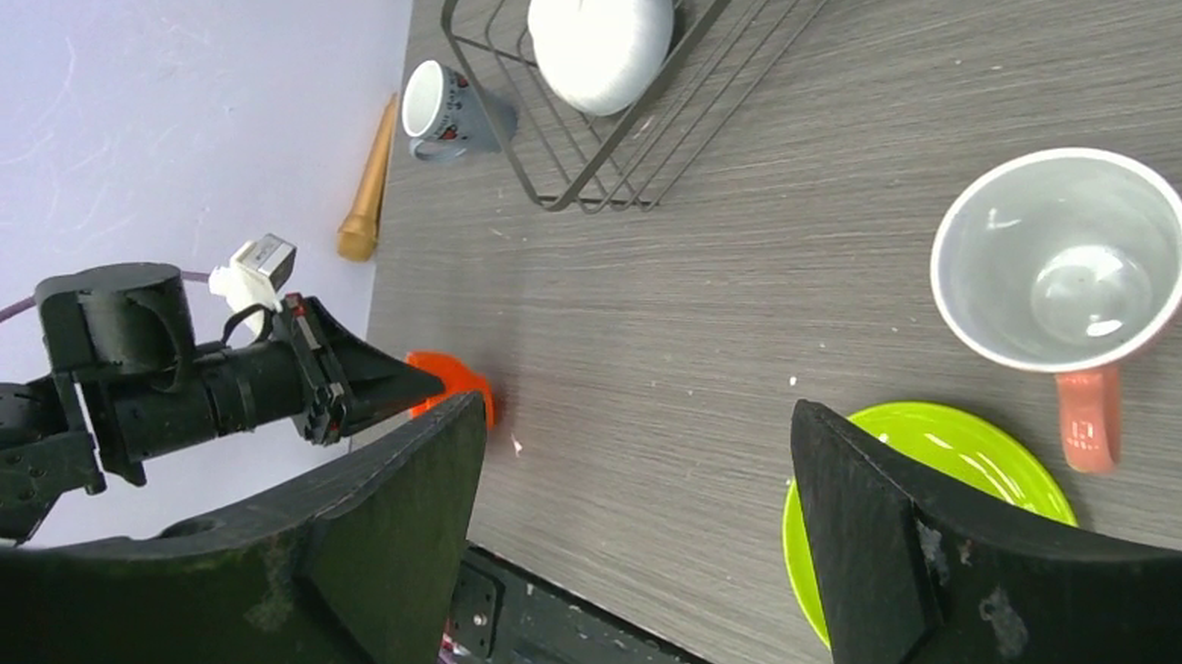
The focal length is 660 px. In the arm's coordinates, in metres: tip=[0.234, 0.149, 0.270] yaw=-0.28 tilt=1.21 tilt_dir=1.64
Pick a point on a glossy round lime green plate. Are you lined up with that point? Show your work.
Glossy round lime green plate: pixel (939, 435)
Spot straight below the gripper: (968, 439)
Gap right in the image ≈ -0.015 m
Gap up in the image ≈ 0.002 m
Image right, in the arm's axes = (cos(yaw), sin(yaw)) = (cos(-0.28), sin(-0.28)) = (0.961, -0.276)
Image up, in the arm's axes = (-sin(yaw), cos(yaw)) = (0.276, 0.961)
Move = gap right × image right + gap up × image up = -0.015 × (0.961, -0.276) + 0.002 × (0.276, 0.961) = (-0.014, 0.006) m
New position = tip + move = (0.234, 0.149) + (-0.014, 0.006) = (0.220, 0.155) m
Length of the move = √((-0.014)² + 0.006²) = 0.015 m
Lined up (within 0.02 m)? 0.015 < 0.02, so yes
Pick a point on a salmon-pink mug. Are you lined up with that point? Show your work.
Salmon-pink mug: pixel (1065, 243)
Spot straight below the gripper: (968, 439)
Gap right in the image ≈ 0.051 m
Gap up in the image ≈ 0.089 m
Image right, in the arm's axes = (cos(yaw), sin(yaw)) = (cos(-0.28), sin(-0.28)) = (0.961, -0.276)
Image up, in the arm's axes = (-sin(yaw), cos(yaw)) = (0.276, 0.961)
Move = gap right × image right + gap up × image up = 0.051 × (0.961, -0.276) + 0.089 × (0.276, 0.961) = (0.074, 0.071) m
New position = tip + move = (0.234, 0.149) + (0.074, 0.071) = (0.308, 0.220) m
Length of the move = √(0.074² + 0.071²) = 0.103 m
Lined up (within 0.02 m)? 0.103 ≥ 0.02, so no
